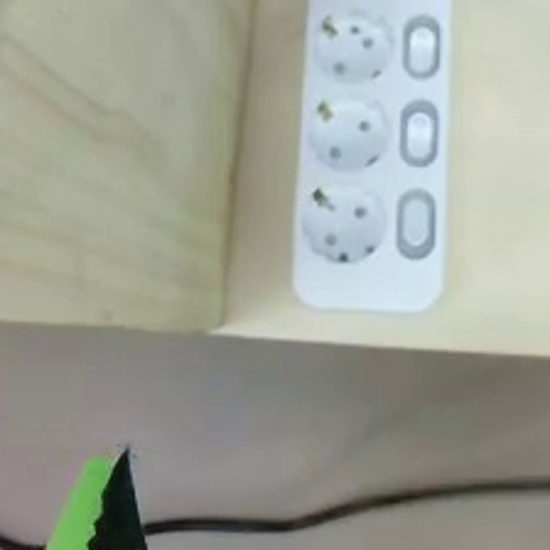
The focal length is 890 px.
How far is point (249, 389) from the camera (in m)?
0.481
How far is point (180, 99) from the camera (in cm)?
32.6
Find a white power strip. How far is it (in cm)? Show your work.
Position in the image: (379, 6)
Edge pixels: (301, 126), (448, 130)
Apparent span = √((448 − 301)² + (130 − 126)²) = 147 px
Actual span ≈ 6.8 cm
Depth = focal length × actual span / apparent span = 890 × 6.8 / 147 = 41.2 cm
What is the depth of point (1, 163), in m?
0.178
